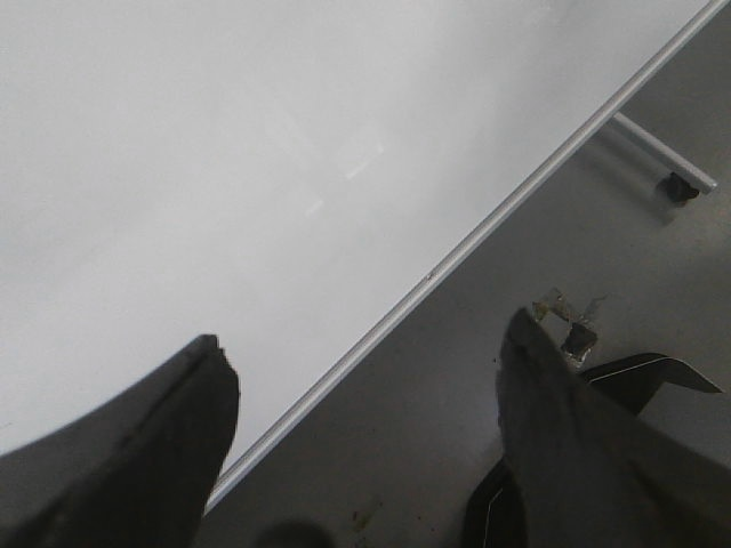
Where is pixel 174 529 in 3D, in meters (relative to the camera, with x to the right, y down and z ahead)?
(-0.030, 0.044, 0.088)

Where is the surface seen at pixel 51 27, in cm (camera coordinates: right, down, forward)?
(-14.5, -10.2, 26.1)

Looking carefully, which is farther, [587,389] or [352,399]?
[352,399]

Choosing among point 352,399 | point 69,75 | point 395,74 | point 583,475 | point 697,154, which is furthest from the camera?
point 697,154

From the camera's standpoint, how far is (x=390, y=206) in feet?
1.365

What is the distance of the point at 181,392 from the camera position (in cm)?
9.0

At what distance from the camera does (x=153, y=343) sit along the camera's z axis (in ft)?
1.157

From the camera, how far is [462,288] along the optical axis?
1173mm

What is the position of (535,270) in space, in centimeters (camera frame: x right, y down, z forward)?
(35.2, 4.4, 117.1)

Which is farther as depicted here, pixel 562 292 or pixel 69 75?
pixel 562 292

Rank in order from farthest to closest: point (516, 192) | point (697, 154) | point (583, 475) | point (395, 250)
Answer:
point (697, 154) > point (516, 192) > point (395, 250) > point (583, 475)

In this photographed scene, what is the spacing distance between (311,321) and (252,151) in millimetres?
141

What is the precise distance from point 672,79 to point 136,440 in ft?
4.805

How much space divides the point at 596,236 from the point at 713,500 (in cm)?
120.5

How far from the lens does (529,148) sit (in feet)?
1.556

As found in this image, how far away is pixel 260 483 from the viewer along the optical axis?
1081 millimetres

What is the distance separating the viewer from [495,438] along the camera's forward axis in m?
1.067

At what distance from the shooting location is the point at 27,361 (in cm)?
31.4

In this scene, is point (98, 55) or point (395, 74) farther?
point (395, 74)

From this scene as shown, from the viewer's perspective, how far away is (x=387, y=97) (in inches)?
14.84

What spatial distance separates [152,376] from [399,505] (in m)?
1.058

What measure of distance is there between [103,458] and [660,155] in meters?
1.263

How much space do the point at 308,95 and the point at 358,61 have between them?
0.040 metres
